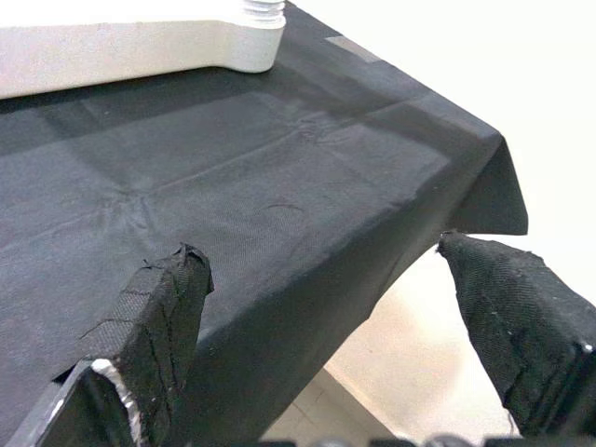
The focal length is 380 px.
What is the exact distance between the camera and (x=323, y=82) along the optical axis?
15.08 inches

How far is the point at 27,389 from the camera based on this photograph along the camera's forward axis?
5.23 inches

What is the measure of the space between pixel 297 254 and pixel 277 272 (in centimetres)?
1.9

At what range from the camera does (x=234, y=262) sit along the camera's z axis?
7.81 inches

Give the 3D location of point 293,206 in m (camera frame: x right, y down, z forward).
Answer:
(-0.005, -0.011, 0.242)

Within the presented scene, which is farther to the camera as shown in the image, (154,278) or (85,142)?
(85,142)

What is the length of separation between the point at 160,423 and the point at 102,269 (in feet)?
0.38

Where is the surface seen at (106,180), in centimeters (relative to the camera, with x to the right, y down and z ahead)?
(-11.0, -2.4, 21.2)

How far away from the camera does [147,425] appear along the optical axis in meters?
0.07

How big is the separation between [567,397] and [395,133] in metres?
0.31

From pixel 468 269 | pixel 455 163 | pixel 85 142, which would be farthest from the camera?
pixel 455 163

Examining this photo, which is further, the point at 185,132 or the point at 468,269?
the point at 185,132

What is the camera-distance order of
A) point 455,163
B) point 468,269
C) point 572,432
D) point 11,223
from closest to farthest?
1. point 572,432
2. point 468,269
3. point 11,223
4. point 455,163

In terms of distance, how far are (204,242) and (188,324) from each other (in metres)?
0.12

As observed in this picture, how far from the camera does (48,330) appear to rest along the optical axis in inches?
5.82

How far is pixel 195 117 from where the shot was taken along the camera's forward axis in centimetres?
27.5

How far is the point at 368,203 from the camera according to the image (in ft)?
0.88

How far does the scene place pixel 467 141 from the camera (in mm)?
379

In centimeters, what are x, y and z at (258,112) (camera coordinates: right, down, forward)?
(-3.5, -9.0, 30.7)

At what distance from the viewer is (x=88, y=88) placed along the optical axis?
10.36 inches

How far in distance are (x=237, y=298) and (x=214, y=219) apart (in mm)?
53

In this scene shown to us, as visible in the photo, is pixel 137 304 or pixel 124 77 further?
pixel 124 77

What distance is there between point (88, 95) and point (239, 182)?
0.12m
